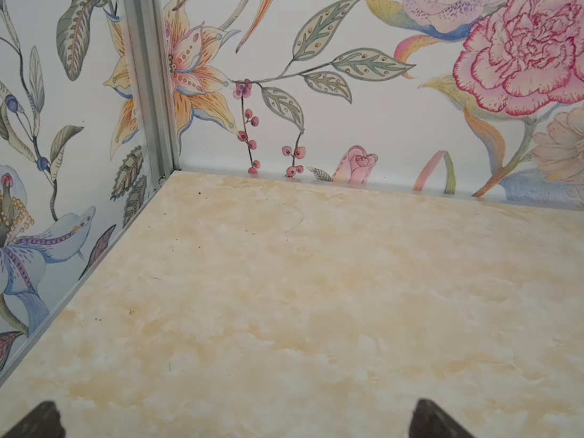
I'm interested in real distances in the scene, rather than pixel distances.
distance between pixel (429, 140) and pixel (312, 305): 28.0 cm
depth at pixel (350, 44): 43.7 cm
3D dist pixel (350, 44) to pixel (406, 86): 8.1 cm
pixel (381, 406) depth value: 24.5 cm
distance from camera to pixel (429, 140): 48.2 cm
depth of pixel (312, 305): 31.1 cm
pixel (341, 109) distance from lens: 47.7 cm
